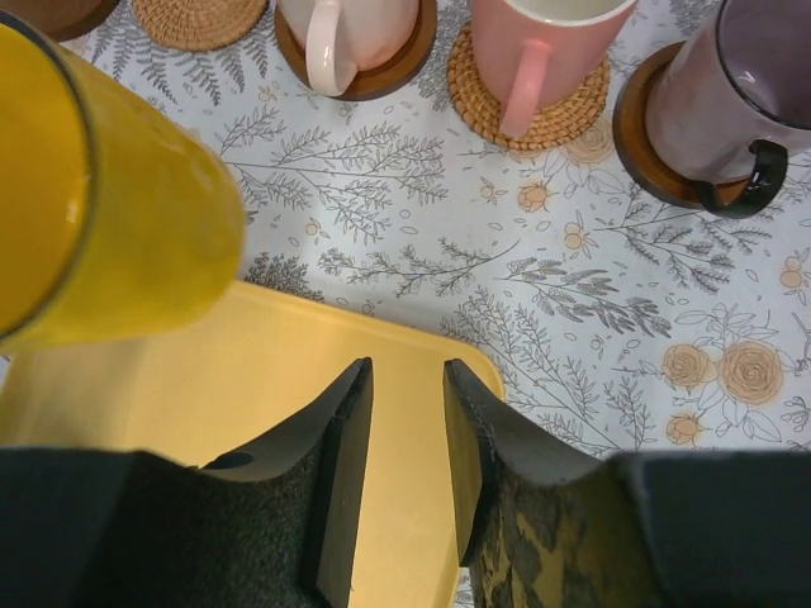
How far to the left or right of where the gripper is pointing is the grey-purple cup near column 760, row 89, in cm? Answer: 21.6 centimetres right
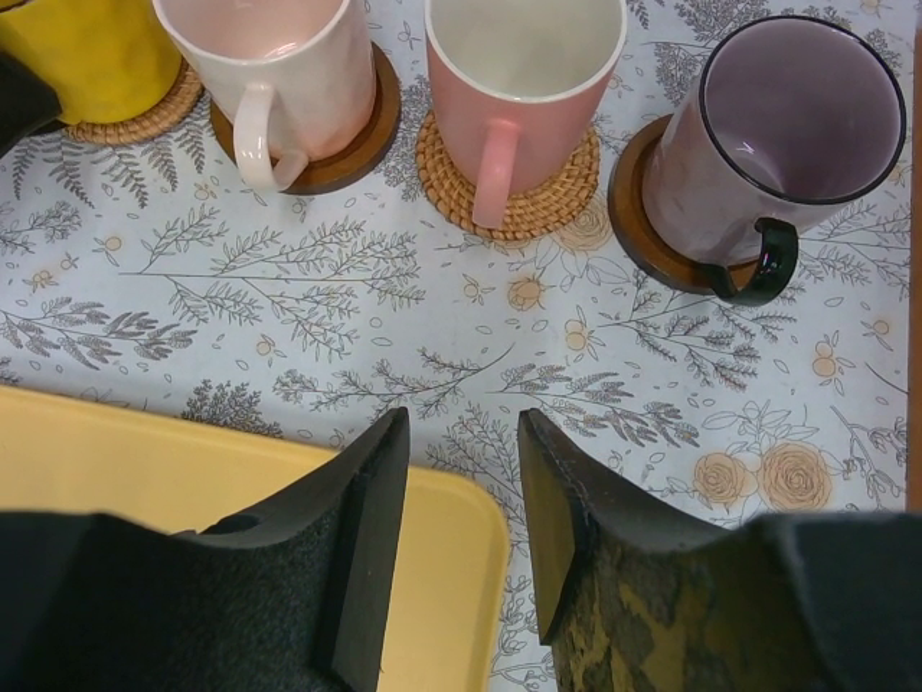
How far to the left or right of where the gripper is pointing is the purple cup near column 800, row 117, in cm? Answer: 16.6 centimetres right
